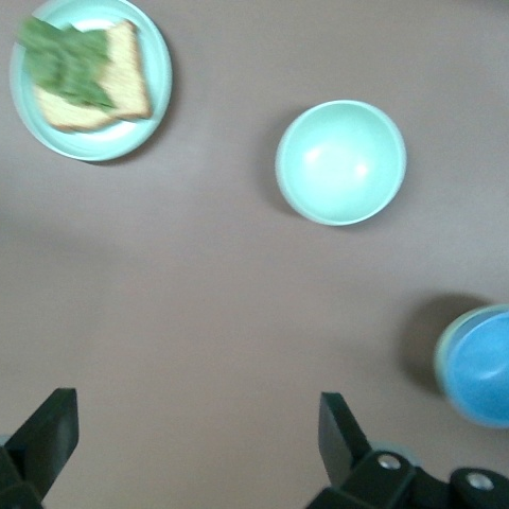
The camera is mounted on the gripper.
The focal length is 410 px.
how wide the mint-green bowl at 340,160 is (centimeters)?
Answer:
about 14 cm
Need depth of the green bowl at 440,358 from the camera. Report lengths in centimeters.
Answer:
about 47 cm
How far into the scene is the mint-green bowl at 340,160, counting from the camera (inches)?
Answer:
about 20 in
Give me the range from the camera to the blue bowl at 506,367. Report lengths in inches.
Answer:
about 19 in
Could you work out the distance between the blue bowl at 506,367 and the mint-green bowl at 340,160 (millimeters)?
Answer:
about 314 mm
